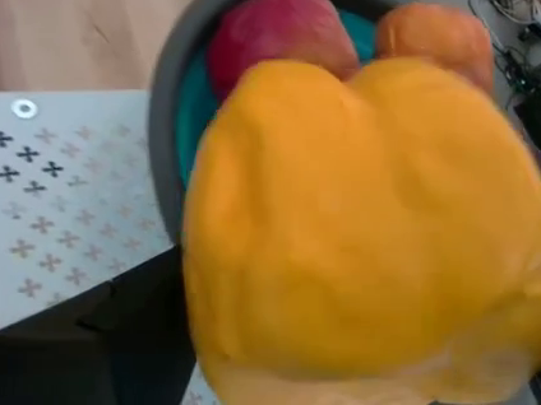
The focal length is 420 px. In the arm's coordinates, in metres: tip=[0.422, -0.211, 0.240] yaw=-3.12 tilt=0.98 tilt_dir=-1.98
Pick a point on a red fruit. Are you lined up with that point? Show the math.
Red fruit: at (274, 26)
Where the gripper would land if lowered straight down: (215, 316)
Offset right in the image ~ -0.024 m (as if seen from straight overhead; perspective puts the point's pixel right of the landing spot)
Offset up in the image ~ 0.078 m
Image right, in the arm's axes = (cos(yaw), sin(yaw)) = (cos(-3.12), sin(-3.12)) = (-1.000, -0.022)
Image up, in the arm's axes = (-sin(yaw), cos(yaw)) = (0.022, -1.000)
Move = offset right * image right + offset up * image up = -0.024 * (-1.000, -0.022) + 0.078 * (0.022, -1.000) = (0.026, -0.077) m
Goal = tip + move = (0.422, -0.211) + (0.026, -0.077) = (0.448, -0.288) m
Distance to move = sqrt(0.026**2 + (-0.077)**2) = 0.081 m
Lined up (within 0.02 m)? 0.081 >= 0.02, so no
